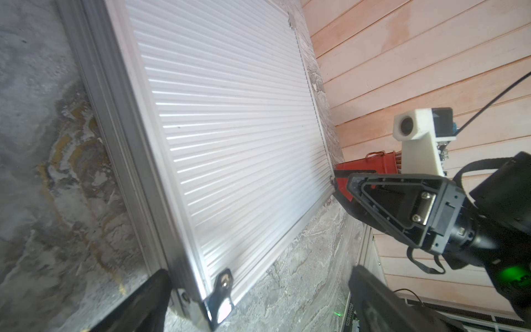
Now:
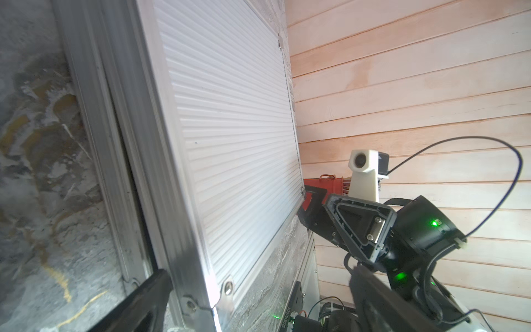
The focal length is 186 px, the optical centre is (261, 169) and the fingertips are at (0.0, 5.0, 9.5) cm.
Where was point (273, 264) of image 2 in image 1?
[325, 257]
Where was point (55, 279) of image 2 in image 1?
[109, 274]
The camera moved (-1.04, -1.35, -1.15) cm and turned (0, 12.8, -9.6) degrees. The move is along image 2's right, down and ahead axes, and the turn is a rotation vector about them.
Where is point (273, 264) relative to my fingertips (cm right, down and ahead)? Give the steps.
Match in image 1: (325, 257)
Lens distortion: small
Without the rotation = (325, 257) rotated by (0, -12.8, 9.6) degrees = (267, 259)
Disparity in x = 267 - 273 = -6 px, too small to triangulate
Depth ~ 34.0 cm
Right of the camera ~ 2.3 cm
Down from the camera ~ 16.2 cm
From the fingertips = (right, down, depth) - fingertips = (2.3, 16.2, 34.0) - (0.0, 5.0, 9.5) = (2.3, 11.2, 24.5) cm
If I closed now, would that point be between the fingertips? no
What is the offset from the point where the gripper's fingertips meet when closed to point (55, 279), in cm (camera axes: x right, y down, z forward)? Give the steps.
Match in image 1: (109, 274)
Lens distortion: small
Without the rotation = (109, 274) rotated by (0, -12.8, 9.6) degrees = (0, 265)
Disparity in x = 0 - 55 = -55 px
Pixels from centre = 0 - 261 = -261 px
Depth = (focal length * move right - pixels from centre * move ahead) / disparity = (186 * (-1.04) - (-261) * (-1.15)) / (-55) = (-193.44 - 300.15) / (-55) = -493.59 / (-55) = 9.0 cm
Right of the camera ~ -10.0 cm
Down from the camera ~ 4.9 cm
From the fingertips = (right, down, depth) - fingertips = (-10.0, 4.9, 9.0) - (0.0, 5.0, 9.5) = (-10.0, -0.1, -0.5) cm
If I closed now, would that point be between the fingertips? no
